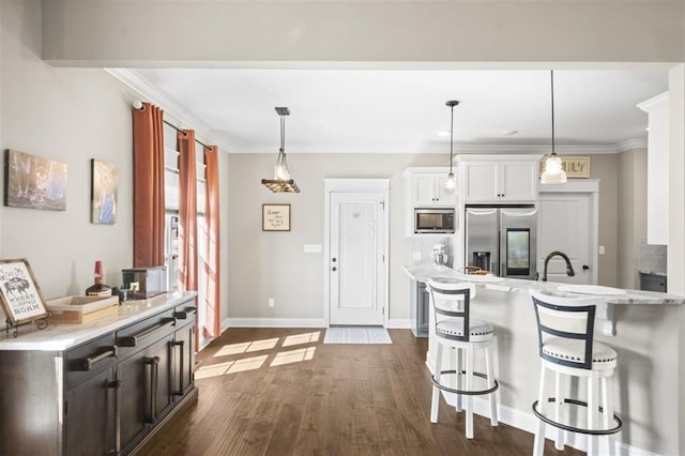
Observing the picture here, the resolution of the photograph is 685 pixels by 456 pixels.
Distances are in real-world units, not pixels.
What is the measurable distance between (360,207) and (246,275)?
2.04m

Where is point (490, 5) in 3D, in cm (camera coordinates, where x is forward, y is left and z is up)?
(233, -90, 134)

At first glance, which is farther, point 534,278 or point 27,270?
point 534,278

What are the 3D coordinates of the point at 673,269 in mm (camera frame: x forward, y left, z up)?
(2416, -2079, -259)

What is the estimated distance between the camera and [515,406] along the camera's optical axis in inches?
116

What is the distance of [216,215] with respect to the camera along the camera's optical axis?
5035 millimetres

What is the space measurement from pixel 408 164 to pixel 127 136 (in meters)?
3.90

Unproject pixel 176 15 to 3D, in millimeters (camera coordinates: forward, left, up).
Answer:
(2354, 1018, 1299)

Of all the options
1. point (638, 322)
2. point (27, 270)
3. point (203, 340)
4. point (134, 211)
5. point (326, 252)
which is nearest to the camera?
point (27, 270)

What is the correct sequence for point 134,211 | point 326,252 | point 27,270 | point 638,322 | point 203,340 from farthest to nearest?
1. point 326,252
2. point 203,340
3. point 134,211
4. point 638,322
5. point 27,270

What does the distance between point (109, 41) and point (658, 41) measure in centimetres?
333

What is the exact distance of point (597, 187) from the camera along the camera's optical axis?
18.7ft

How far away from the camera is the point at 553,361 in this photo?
2.32 metres

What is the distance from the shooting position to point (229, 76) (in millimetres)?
3340

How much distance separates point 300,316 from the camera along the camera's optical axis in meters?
5.93

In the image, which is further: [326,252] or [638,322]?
[326,252]

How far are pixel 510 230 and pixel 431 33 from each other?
11.4 ft

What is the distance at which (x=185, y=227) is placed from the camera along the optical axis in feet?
13.3

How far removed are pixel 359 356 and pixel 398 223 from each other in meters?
2.19

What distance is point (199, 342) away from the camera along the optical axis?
184 inches

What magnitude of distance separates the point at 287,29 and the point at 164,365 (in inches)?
97.1

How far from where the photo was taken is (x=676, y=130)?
7.91ft

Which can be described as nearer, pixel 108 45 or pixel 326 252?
pixel 108 45
